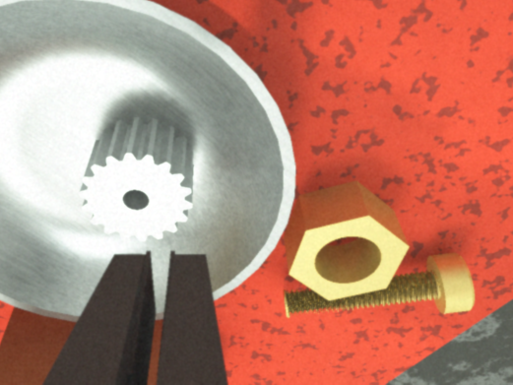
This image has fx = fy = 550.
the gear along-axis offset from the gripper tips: 5 centimeters.
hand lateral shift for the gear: Left 1 centimeter.
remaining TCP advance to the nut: 6 centimeters.
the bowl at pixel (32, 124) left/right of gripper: Left.
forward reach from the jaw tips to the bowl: 6 centimeters.
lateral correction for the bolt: Right.
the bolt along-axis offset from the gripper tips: 6 centimeters.
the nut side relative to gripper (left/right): Right.
